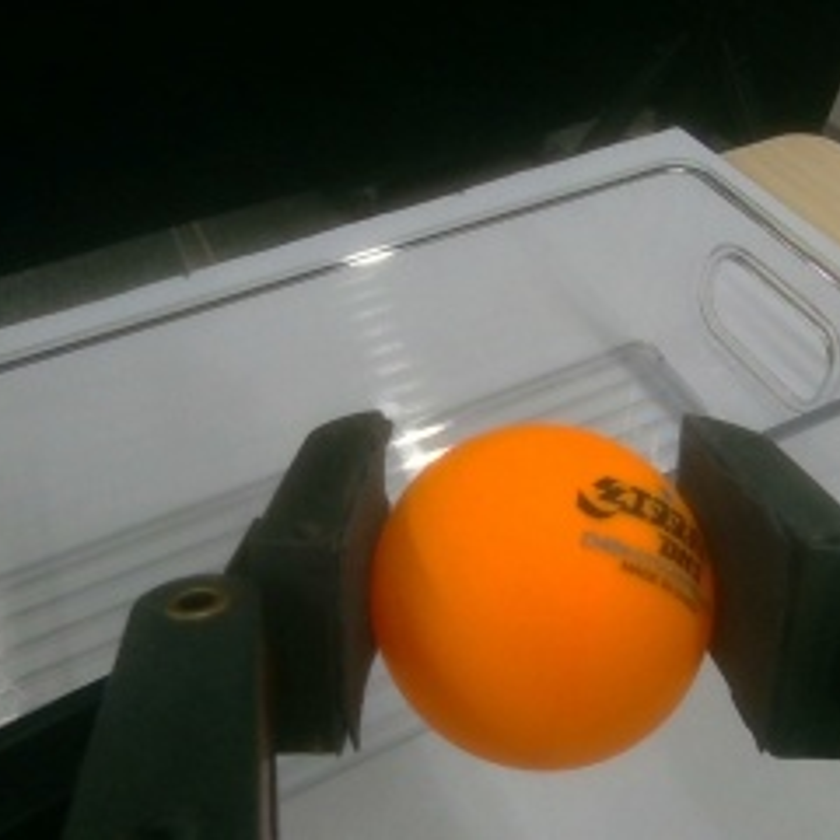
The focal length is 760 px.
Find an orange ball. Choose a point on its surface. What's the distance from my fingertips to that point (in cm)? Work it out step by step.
Where the fingertips would meet: at (520, 464), depth: about 11.2 cm
Orange ball: at (540, 586), depth: about 7.4 cm
Ahead = object depth - fingertip depth = 7.4 - 11.2 = -3.8 cm
Right of the fingertips: about -0.1 cm
Down from the fingertips: about 1.0 cm
Distance = sqrt(ahead^2 + right^2 + down^2) = sqrt((-3.8)^2 + (-0.1)^2 + 1.0^2) = 3.9 cm
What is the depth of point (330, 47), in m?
1.076
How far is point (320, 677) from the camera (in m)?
0.071
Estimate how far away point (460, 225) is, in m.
0.209
